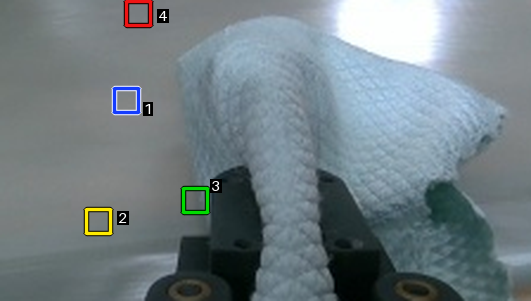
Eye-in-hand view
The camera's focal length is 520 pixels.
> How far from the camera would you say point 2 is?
Approx. 13.2cm
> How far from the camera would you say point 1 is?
Approx. 16.0cm
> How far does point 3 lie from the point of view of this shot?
Approx. 13.0cm
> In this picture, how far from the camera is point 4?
Approx. 18.8cm
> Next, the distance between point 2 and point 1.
Approx. 4.4cm
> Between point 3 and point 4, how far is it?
Approx. 9.0cm
